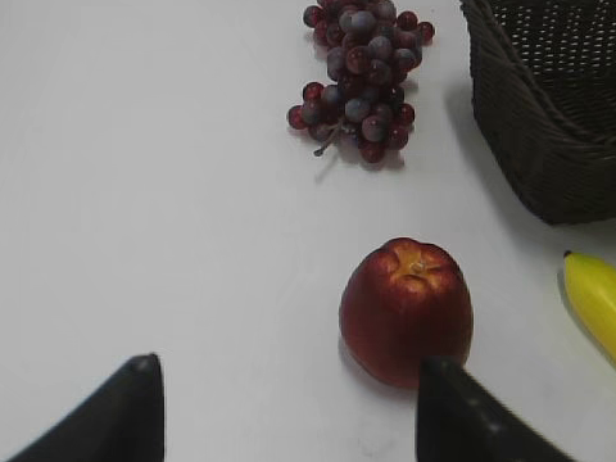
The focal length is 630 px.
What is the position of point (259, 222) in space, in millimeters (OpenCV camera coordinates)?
(-33, -6, 427)

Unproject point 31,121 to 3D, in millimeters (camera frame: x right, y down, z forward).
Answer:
(-208, -82, 467)

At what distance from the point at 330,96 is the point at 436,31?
0.593 feet

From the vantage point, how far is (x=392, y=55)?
46.6 centimetres

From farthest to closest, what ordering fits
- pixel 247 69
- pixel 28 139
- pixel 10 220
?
pixel 247 69, pixel 28 139, pixel 10 220

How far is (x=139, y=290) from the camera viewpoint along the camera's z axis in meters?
0.385

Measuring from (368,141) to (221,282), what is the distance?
0.151 metres

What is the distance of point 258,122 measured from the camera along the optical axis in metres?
0.489

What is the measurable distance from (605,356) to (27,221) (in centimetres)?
37.1

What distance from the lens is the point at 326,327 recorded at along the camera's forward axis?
0.381 meters

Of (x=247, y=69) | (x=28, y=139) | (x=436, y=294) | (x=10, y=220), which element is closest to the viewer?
(x=436, y=294)

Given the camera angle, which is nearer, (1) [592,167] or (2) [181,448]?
(2) [181,448]

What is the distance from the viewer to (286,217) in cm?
43.2

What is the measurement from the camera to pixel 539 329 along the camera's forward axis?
0.396 meters

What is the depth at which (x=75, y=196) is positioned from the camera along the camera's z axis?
1.397ft

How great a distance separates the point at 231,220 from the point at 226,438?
150 millimetres

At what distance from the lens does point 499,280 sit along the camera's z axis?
0.416 metres

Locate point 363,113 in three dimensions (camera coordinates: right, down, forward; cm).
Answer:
(4.0, -8.4, 45.2)

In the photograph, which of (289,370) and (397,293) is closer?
(397,293)

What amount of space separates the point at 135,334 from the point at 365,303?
0.139 metres

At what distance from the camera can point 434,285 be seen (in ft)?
1.026

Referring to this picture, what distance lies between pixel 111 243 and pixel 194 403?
0.411 feet

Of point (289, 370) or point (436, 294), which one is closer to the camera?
point (436, 294)
